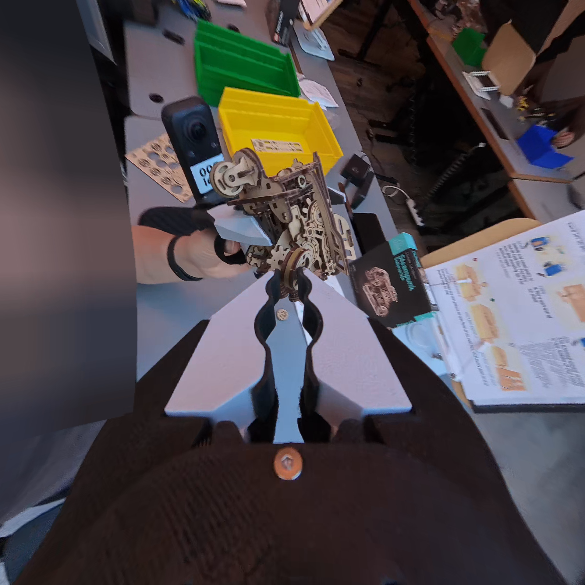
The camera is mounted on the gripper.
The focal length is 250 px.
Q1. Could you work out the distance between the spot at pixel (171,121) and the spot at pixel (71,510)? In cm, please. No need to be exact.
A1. Close to 27 centimeters.

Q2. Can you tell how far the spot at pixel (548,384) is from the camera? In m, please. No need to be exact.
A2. 0.42 meters from the camera.

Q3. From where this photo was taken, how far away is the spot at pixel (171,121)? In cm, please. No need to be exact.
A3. 22 centimeters from the camera.

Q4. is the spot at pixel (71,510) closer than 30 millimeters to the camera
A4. no

